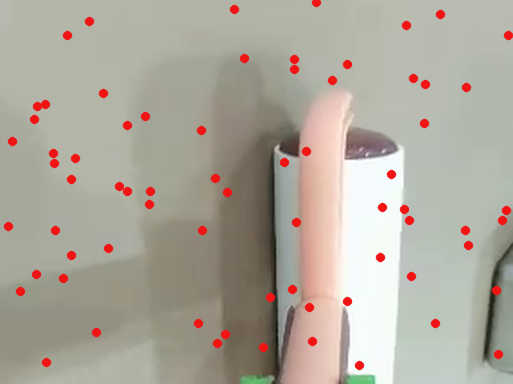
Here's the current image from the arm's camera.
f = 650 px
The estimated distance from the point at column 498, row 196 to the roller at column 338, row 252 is 380 millimeters.
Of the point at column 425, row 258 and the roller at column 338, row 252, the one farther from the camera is the point at column 425, row 258.
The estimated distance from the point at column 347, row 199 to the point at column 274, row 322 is 73 millimeters.
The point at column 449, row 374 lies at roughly 478 millimeters from the camera.
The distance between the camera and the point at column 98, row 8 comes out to 162 millimeters.
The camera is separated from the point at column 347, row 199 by 206 millimeters.
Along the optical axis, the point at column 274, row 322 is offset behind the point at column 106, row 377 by 74 millimeters.
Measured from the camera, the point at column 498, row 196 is 523 millimeters away.
